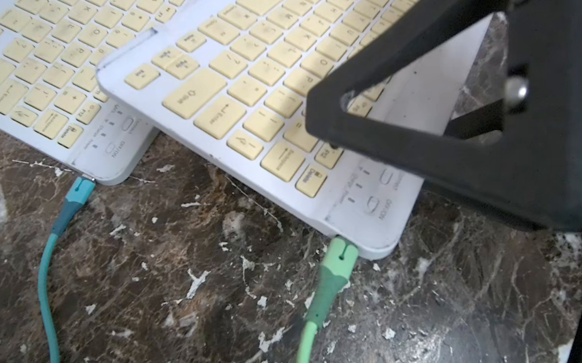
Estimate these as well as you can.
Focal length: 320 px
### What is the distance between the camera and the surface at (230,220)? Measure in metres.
0.183 m.

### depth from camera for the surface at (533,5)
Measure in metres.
0.067 m.

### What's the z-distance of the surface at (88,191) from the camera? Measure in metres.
0.183 m.

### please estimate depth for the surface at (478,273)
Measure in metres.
0.177 m.

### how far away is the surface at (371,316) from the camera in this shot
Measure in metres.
0.166 m.

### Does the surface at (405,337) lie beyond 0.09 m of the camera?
Yes.

